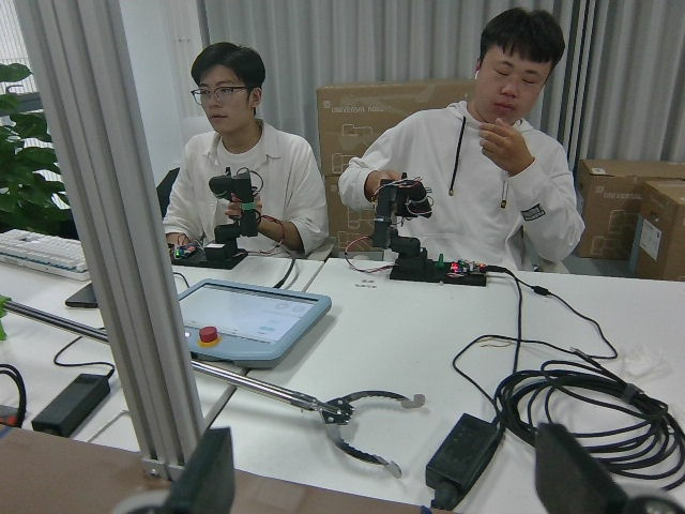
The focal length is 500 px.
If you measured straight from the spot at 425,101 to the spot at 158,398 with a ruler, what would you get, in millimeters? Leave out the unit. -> 2608
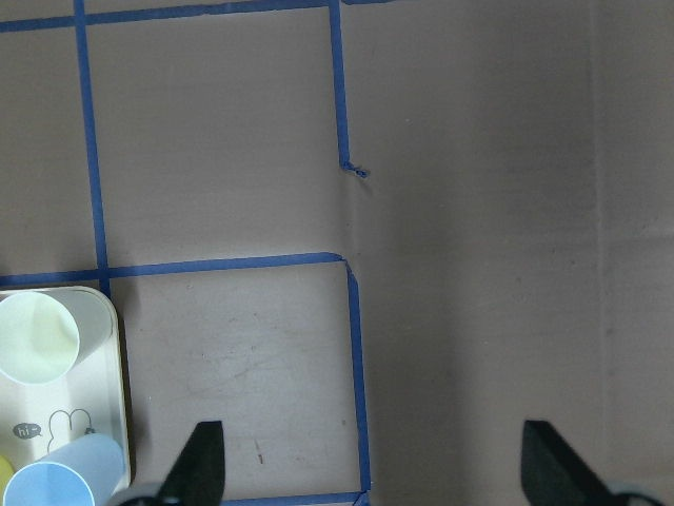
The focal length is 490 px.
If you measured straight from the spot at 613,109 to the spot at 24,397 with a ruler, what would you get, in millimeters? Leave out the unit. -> 638
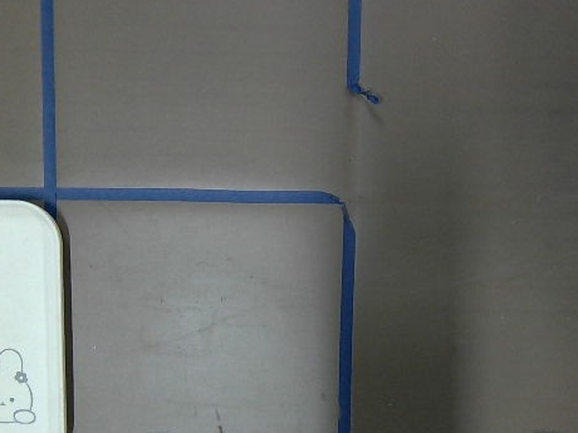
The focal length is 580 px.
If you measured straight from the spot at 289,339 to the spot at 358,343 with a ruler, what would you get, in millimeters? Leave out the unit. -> 57
